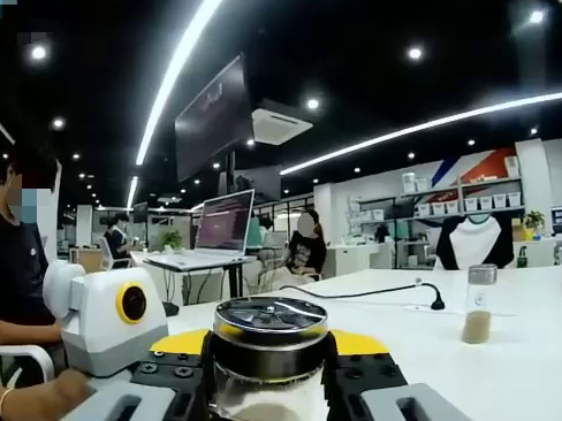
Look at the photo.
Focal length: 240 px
Relative to the camera, is the point at (x=386, y=175) farther off than the point at (x=289, y=344)?
1: No
2: Yes

2: Yes

Relative to the camera, is the point at (x=203, y=114) farther off than the point at (x=171, y=125)?
1: No
2: Yes

1: No

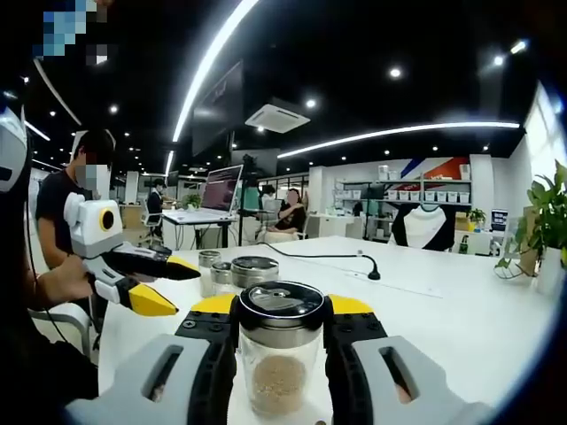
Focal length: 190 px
Relative to the camera, is the point at (x=241, y=96) farther off than the point at (x=159, y=229)?
1: Yes
2: No

2: No

Relative to the camera, is the point at (x=282, y=272) farther off than the point at (x=314, y=137)?
1: No
2: Yes

1: No

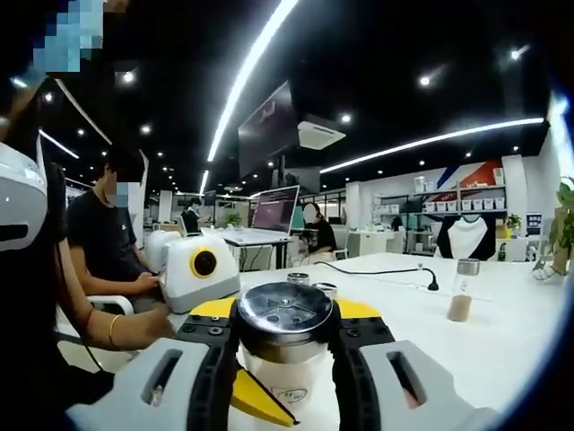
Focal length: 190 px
Relative to the camera, is the point at (x=426, y=133) farther off than the point at (x=223, y=61)?
1: Yes
2: No

1: Yes

Relative to the camera, is the point at (x=415, y=80) farther off than the point at (x=221, y=117)?
1: Yes
2: No

2: No

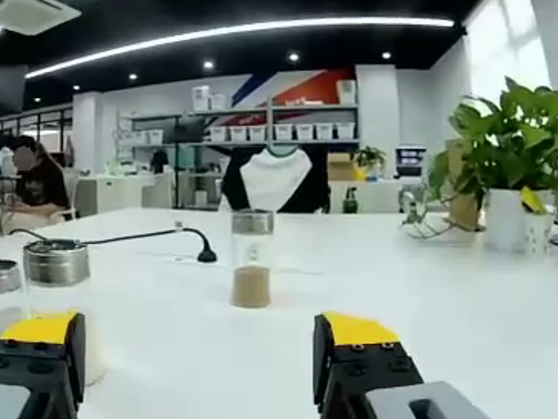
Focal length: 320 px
Relative to the camera, is the point at (x=20, y=158) farther off than the point at (x=157, y=8)?
1: Yes
2: No

2: No

Relative to the camera, is the point at (x=330, y=22) farther off than the point at (x=23, y=68)?
1: No
2: Yes

2: Yes

